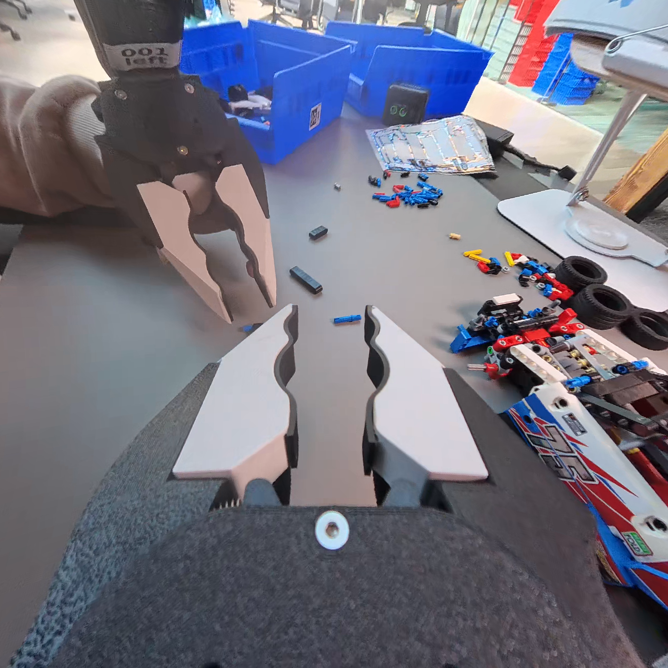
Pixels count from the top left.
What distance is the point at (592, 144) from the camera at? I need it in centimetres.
277.0 cm

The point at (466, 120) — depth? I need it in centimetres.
51.3 cm

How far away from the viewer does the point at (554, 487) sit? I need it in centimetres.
6.0 cm

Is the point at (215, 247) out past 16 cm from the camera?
yes

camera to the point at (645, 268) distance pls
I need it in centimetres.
33.8 cm

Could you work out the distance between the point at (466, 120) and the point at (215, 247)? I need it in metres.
0.523 m

